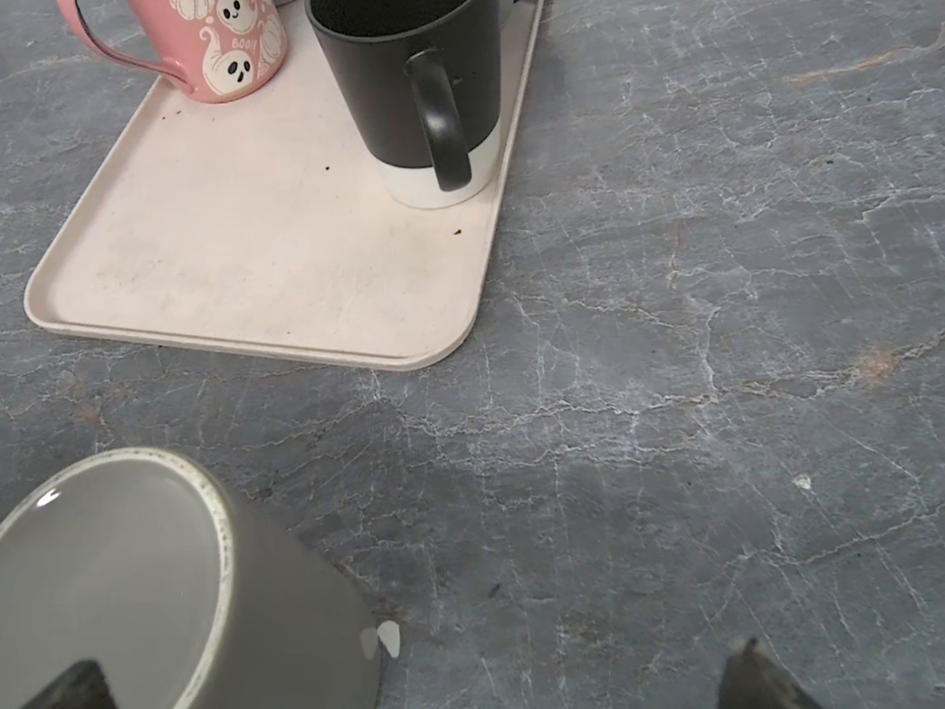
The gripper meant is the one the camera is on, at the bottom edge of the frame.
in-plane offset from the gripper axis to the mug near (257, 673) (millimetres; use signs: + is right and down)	-36, 45
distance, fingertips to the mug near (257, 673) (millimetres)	68
